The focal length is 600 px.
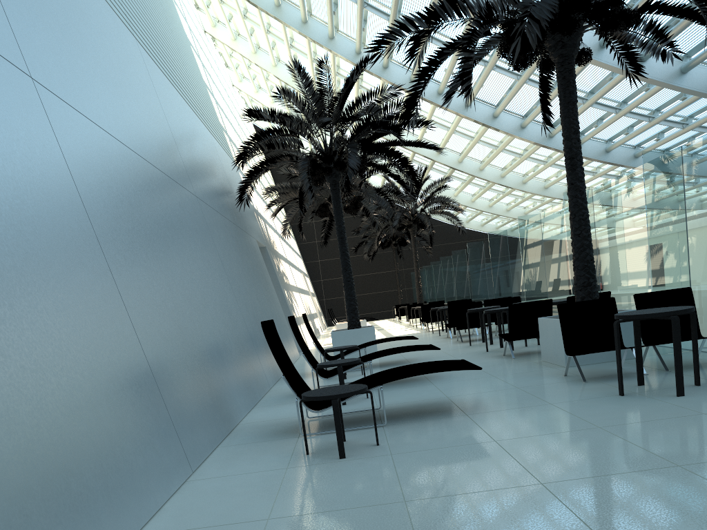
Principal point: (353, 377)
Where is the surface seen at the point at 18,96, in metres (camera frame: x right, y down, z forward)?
(-2.34, -1.96, 4.20)

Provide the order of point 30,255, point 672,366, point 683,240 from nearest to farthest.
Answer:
1. point 30,255
2. point 672,366
3. point 683,240

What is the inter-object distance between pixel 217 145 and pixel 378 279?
79.3ft

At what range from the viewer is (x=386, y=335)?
67.5 feet

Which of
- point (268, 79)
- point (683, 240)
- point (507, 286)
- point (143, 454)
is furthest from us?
point (268, 79)

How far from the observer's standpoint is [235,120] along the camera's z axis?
23.6m

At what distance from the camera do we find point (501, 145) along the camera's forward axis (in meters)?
21.8

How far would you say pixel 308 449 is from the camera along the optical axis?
525 centimetres

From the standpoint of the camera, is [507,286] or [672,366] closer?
[672,366]

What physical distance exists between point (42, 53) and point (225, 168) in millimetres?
10096

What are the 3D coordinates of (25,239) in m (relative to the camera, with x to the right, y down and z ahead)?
(-1.95, -0.82, 3.58)

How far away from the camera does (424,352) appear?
1280 centimetres

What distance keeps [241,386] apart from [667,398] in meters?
4.95

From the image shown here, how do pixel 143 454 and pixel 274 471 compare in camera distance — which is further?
pixel 274 471

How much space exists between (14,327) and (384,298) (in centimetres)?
3595

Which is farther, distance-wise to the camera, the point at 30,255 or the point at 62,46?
the point at 62,46

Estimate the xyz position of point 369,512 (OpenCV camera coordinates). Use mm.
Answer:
(94, 784, 3482)

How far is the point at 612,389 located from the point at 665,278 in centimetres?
269

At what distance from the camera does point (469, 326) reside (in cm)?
1370

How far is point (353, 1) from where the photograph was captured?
16.1m

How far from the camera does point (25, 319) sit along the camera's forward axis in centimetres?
325

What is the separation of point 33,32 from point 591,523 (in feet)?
18.3

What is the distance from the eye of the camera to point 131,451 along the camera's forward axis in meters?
3.95
